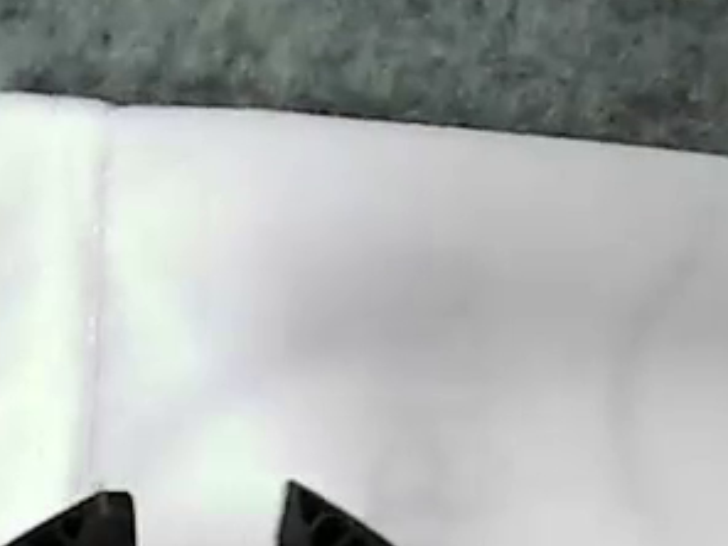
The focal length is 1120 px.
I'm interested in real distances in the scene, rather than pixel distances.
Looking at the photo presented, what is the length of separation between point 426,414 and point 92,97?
0.068 meters

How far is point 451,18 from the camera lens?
6.16 inches

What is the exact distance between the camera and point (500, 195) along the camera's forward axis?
0.163m

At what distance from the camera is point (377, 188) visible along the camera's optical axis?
16.0 cm

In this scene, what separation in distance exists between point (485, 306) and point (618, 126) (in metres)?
0.030

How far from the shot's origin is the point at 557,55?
0.526ft

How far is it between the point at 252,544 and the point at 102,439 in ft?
0.097

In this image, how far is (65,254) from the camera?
0.156 m

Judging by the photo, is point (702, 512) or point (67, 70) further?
point (702, 512)

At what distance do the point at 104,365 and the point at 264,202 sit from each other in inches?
1.34

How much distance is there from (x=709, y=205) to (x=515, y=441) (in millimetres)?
43

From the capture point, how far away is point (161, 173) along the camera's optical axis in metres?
0.155

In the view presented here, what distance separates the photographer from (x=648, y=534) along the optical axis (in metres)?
0.180

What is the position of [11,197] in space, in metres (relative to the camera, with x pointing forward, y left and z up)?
(0.153, 0.049, 0.011)

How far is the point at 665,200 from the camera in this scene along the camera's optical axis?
0.166m

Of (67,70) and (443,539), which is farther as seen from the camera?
(443,539)

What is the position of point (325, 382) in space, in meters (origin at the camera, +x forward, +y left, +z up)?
(0.168, 0.006, -0.016)

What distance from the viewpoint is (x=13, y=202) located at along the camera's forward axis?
153 mm

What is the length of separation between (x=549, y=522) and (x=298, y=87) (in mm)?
77

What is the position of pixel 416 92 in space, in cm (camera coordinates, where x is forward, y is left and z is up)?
(15.9, -0.7, 2.5)
